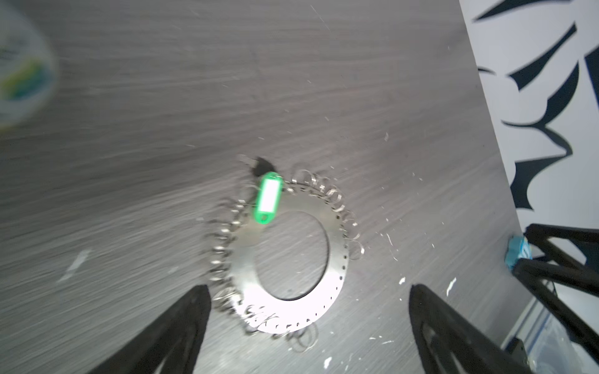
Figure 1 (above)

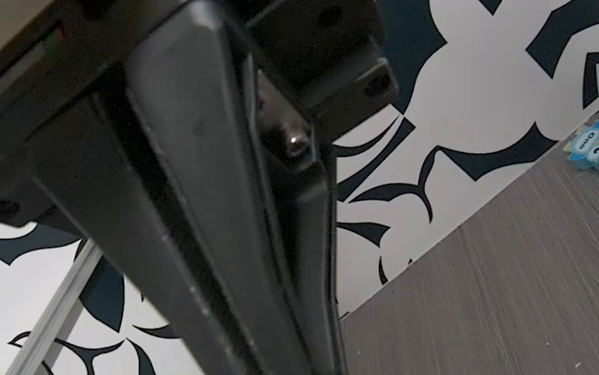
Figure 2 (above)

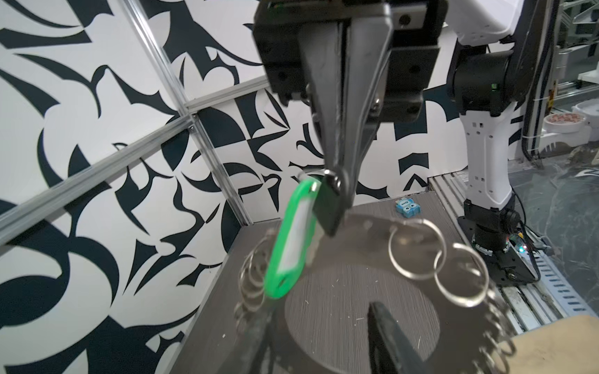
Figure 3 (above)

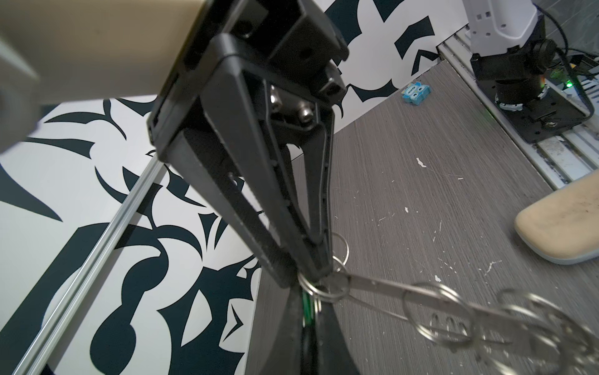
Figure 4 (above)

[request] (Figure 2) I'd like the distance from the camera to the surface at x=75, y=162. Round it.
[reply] Approximately 10 cm
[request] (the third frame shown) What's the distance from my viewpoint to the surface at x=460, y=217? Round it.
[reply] Approximately 59 cm
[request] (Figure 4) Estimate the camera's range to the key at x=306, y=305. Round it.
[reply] Approximately 8 cm
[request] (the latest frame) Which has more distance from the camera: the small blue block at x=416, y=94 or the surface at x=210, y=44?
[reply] The small blue block at x=416, y=94
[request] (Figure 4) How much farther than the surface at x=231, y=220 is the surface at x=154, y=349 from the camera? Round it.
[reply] Approximately 38 cm
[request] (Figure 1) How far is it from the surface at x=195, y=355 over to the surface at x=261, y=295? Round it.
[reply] Approximately 13 cm
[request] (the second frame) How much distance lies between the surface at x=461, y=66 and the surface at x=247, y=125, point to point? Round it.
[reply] Approximately 70 cm
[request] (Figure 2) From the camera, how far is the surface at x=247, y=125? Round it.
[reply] Approximately 9 cm
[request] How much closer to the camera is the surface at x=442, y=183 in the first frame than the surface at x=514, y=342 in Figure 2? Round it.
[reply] 21 cm
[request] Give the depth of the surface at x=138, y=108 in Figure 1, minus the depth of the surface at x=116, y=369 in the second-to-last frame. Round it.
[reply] -33 cm
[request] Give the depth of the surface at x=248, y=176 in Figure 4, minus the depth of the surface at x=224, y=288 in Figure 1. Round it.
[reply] -11 cm
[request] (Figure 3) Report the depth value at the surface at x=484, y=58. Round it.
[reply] Approximately 31 cm
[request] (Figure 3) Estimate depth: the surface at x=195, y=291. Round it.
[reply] Approximately 72 cm
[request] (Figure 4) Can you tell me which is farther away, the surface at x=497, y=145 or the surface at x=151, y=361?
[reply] The surface at x=151, y=361
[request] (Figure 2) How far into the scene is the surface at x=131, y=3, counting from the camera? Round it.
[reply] Approximately 10 cm
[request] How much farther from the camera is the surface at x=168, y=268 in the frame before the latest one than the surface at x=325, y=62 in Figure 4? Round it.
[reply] 56 cm
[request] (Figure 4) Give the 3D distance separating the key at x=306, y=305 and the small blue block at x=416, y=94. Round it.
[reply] Approximately 63 cm
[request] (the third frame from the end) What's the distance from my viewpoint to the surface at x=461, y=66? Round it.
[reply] Approximately 73 cm
